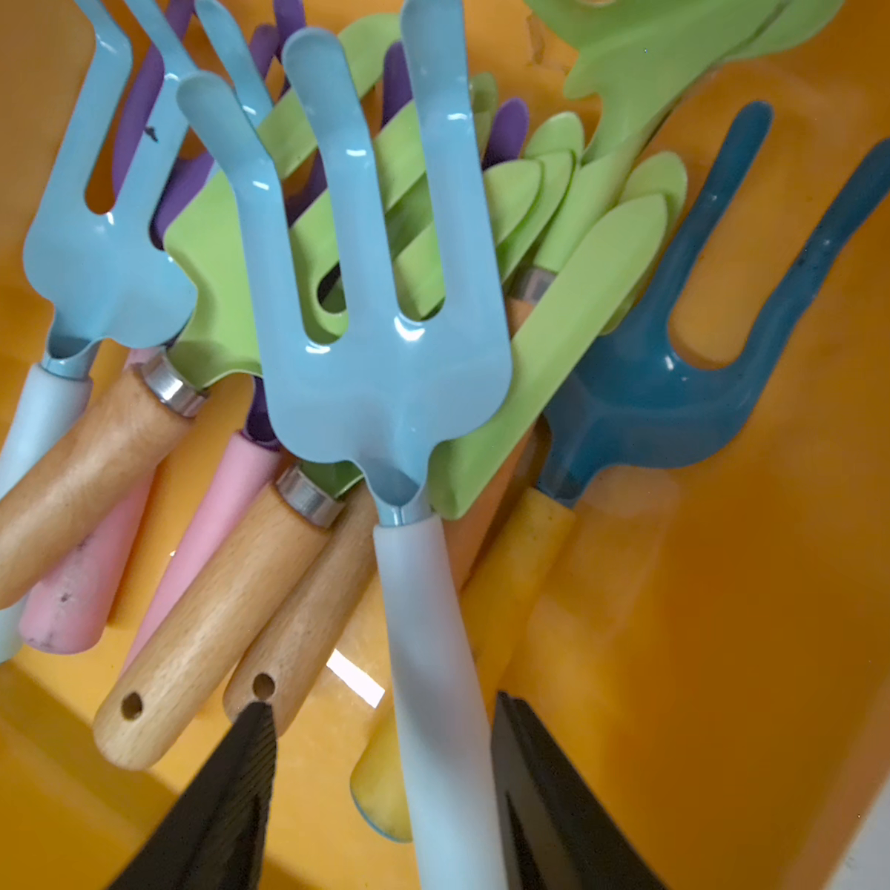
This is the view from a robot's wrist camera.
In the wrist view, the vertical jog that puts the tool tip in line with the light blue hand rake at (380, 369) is 2 inches up.
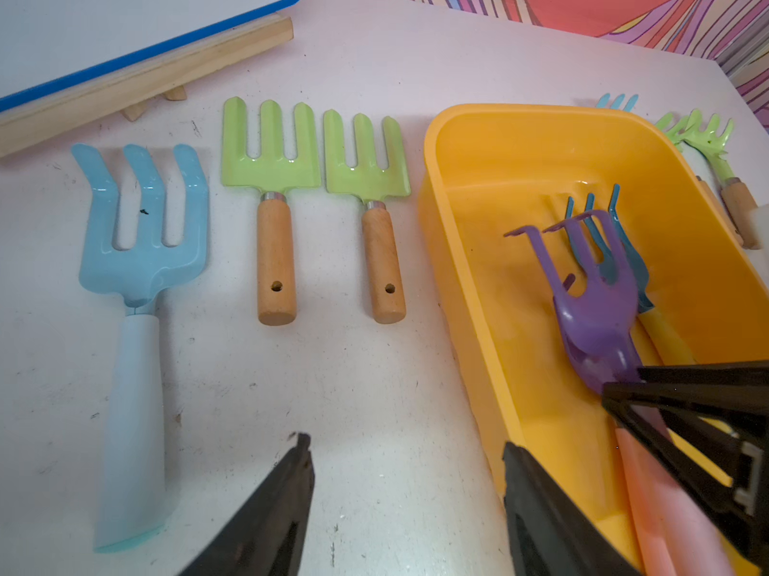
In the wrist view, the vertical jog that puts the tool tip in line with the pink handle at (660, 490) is 4 inches down.
